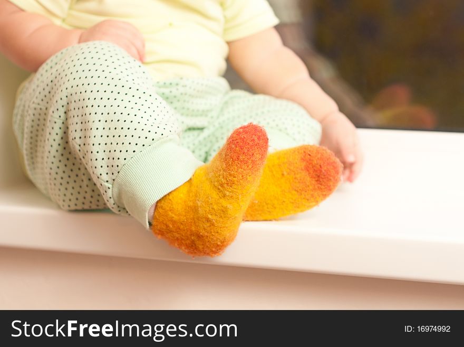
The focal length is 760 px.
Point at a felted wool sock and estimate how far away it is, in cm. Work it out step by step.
Location: (213, 196)
Opposite edges: (175, 246), (265, 132)
Apparent size = √((265 − 175)² + (246 − 132)²) = 145 px
Actual size ≈ 11.0 cm
Distance from the camera = focal length × actual size / apparent size = 760 × 11.0 / 145 = 57.7 cm
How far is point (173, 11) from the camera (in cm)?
81.6
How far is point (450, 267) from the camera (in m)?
0.61
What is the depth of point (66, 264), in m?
0.69
